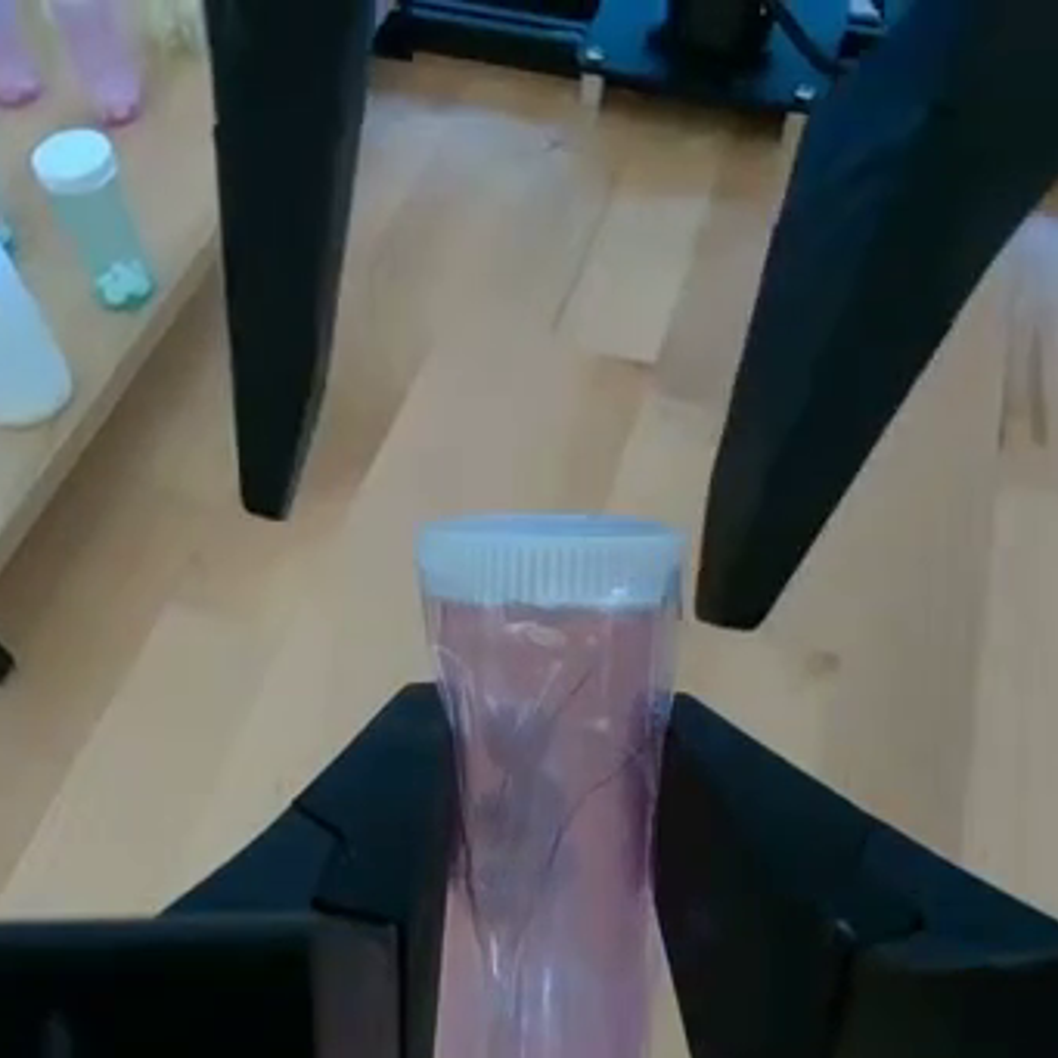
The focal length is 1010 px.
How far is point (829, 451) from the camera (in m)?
0.098
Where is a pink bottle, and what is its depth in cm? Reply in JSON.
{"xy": [547, 587], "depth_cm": 9.3}
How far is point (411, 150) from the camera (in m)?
0.508
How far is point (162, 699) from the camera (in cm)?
34.8
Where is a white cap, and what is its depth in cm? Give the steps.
Pixel: (72, 159)
Endpoints: (32, 162), (116, 162)
Apparent size = 116 − 32 = 84 px
Real size ≈ 2.8 cm
Distance from the camera = focal length × real size / apparent size = 1010 × 2.8 / 84 = 33.7 cm
